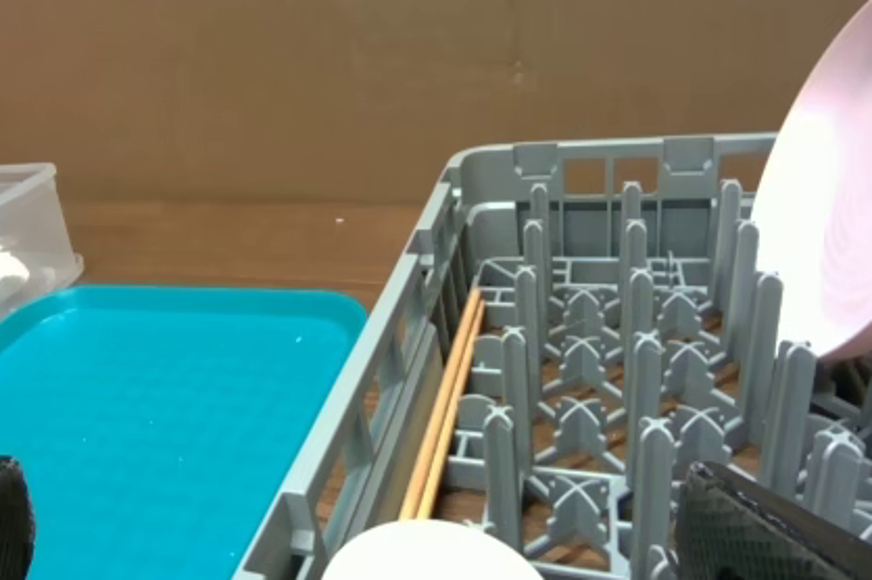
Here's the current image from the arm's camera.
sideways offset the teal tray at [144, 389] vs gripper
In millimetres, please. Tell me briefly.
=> About 138 mm left.
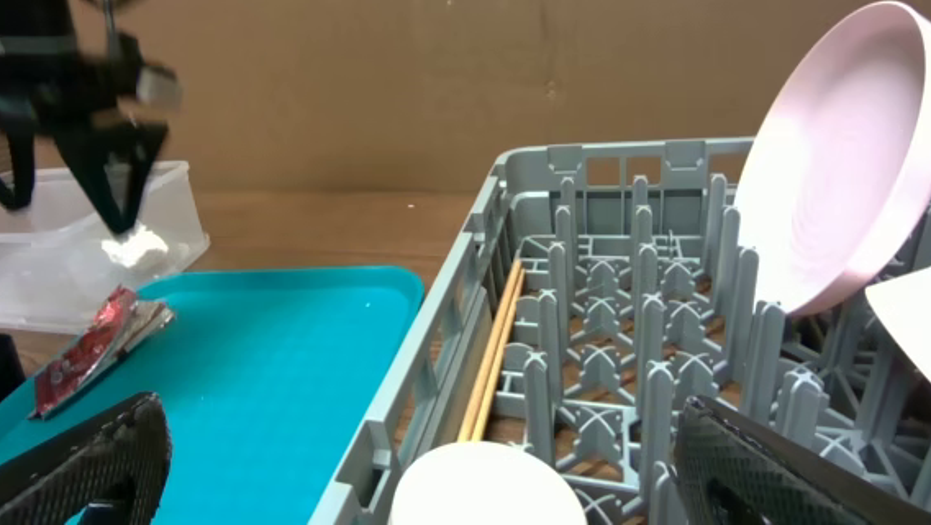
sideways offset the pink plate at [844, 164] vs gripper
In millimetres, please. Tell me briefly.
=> About 245 mm right.
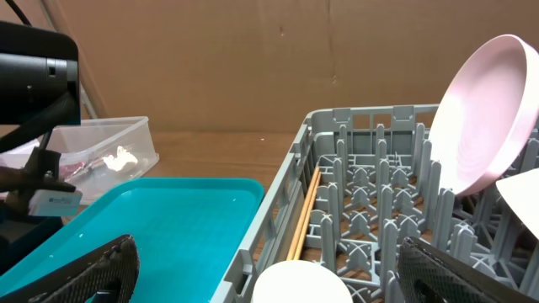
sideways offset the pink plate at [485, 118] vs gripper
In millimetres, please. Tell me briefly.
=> About 245 mm right.
